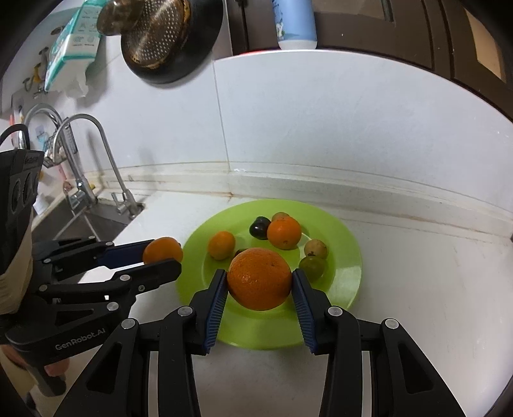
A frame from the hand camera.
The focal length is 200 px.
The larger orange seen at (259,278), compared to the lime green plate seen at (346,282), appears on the left side in the image.
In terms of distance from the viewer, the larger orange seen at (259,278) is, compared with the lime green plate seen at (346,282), closer.
